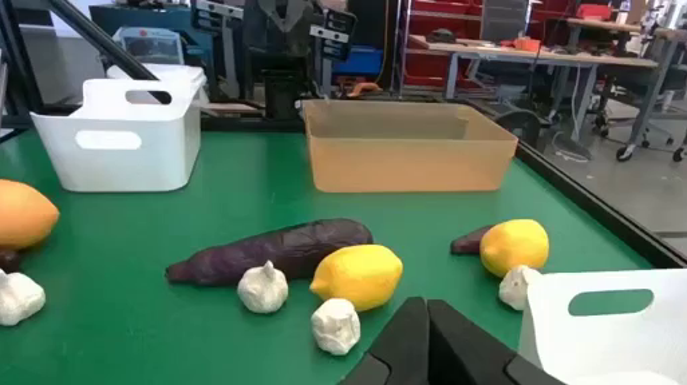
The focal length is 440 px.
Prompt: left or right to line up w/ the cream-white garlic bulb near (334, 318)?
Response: left

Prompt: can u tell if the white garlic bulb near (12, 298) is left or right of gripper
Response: left

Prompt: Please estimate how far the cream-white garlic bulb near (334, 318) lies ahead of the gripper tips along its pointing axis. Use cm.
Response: 14.6

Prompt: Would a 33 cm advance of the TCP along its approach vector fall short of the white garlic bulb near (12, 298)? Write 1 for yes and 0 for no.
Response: 0

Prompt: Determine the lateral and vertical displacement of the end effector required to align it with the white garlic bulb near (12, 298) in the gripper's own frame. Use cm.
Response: left: 25.6, down: 7.8

